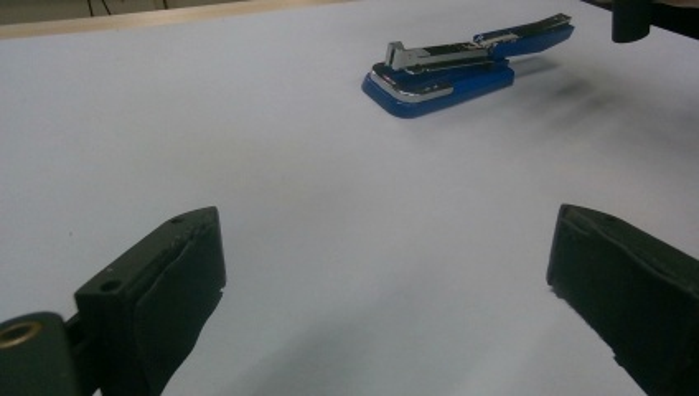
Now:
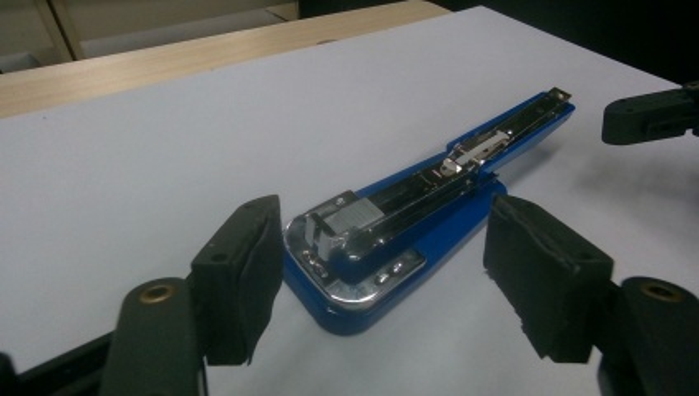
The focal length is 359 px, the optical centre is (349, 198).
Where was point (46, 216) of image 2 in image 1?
[235, 56]
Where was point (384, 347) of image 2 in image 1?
[424, 125]
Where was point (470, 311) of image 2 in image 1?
[478, 121]
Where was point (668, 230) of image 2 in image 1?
[634, 111]
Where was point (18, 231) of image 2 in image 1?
[223, 60]
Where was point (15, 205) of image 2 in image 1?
[218, 50]
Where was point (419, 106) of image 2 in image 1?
[461, 33]
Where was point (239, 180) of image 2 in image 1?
[339, 54]
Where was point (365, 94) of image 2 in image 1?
[421, 24]
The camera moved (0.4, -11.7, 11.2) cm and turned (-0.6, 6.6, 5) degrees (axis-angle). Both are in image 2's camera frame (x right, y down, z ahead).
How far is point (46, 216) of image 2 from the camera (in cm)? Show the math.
Same point in image 1: (235, 56)
Lens distortion: small
Corrected for the turn = (235, 56) rotated by (0.6, -6.6, -5) degrees = (174, 58)
Parallax in y = 58 − 216 = -158 px
Pixels from centre = 58 − 198 = -140 px
Depth = (focal length × move down − pixels from centre × move ahead) / parallax = (359 × (-11.7) − (-140) × 11.2) / (-158) = (-4200.3 − (-1568)) / (-158) = -2632.3 / (-158) = 16.7 cm
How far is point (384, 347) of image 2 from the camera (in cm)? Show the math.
Same point in image 1: (424, 125)
Lens distortion: small
Corrected for the turn = (424, 125) rotated by (0.6, -6.6, -5) degrees = (375, 118)
Parallax in y = 118 − 347 = -229 px
Pixels from centre = 118 − 198 = -80 px
Depth = (focal length × move down − pixels from centre × move ahead) / parallax = (359 × (-11.7) − (-80) × 11.2) / (-229) = (-4200.3 − (-896)) / (-229) = -3304.3 / (-229) = 14.4 cm
